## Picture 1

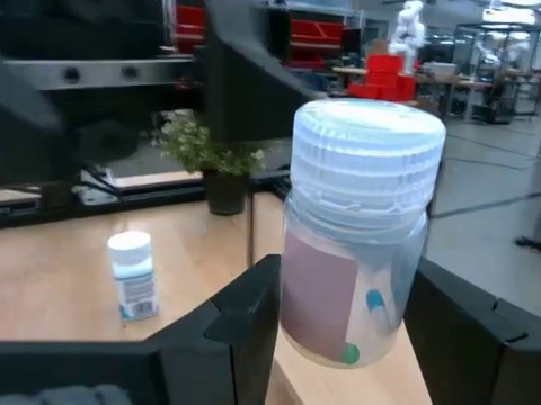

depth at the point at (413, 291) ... 0.1 meters
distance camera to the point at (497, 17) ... 4.5 meters
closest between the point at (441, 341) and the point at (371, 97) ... the point at (441, 341)
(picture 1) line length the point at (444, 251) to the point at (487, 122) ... 3.9 meters
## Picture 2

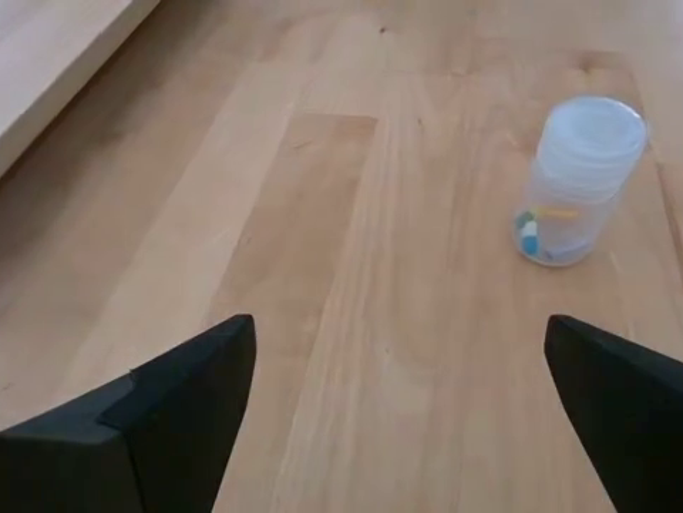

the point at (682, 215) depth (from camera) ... 0.2 meters
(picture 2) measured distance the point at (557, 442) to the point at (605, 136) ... 0.1 meters
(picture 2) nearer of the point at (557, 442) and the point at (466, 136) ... the point at (557, 442)
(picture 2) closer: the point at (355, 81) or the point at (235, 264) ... the point at (235, 264)
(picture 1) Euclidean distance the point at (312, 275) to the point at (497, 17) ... 5.9 meters
